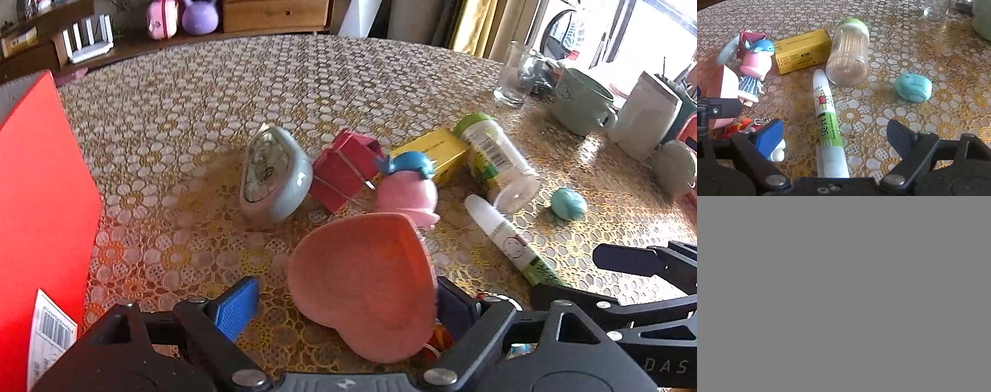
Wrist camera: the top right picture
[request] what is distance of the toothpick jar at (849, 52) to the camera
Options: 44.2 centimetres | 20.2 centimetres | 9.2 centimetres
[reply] 20.2 centimetres
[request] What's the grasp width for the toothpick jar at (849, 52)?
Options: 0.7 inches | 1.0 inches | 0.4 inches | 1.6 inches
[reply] 1.6 inches
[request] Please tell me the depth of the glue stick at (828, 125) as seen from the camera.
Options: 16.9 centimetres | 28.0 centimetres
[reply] 16.9 centimetres
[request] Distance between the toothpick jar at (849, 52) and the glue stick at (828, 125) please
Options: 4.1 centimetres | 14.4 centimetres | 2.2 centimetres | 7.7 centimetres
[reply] 7.7 centimetres
